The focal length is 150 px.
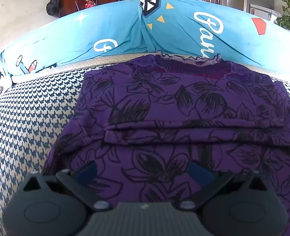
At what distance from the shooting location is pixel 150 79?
25.3cm

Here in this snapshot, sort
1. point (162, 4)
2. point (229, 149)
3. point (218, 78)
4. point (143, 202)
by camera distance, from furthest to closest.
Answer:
point (162, 4) > point (218, 78) > point (229, 149) > point (143, 202)

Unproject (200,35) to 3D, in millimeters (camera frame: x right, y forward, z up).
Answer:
(147, 325, 224)

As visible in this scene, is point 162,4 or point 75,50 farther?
point 75,50

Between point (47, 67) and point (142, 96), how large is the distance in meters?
0.43

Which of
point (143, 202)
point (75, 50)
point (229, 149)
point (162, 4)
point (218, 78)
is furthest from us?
point (75, 50)

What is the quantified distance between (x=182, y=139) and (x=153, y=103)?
0.219ft

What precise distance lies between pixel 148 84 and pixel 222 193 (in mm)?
205

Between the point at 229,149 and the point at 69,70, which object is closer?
the point at 229,149

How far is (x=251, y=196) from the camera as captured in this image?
0.169 ft

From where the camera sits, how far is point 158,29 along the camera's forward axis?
332 mm

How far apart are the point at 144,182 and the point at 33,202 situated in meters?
0.13

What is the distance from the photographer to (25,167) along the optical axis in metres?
0.18

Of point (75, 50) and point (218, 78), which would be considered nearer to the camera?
point (218, 78)

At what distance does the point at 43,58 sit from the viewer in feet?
1.34

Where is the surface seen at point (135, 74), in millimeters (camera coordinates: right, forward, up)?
(-18, 281, 87)

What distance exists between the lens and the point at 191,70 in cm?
29.4

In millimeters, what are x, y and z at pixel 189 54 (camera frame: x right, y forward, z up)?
(120, 358, 173)

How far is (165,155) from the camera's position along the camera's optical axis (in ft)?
0.57

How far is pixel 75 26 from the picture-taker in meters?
0.35

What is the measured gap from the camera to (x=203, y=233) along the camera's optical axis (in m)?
0.04

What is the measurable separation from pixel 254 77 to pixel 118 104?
31.6 cm

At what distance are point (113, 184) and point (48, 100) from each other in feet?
0.90
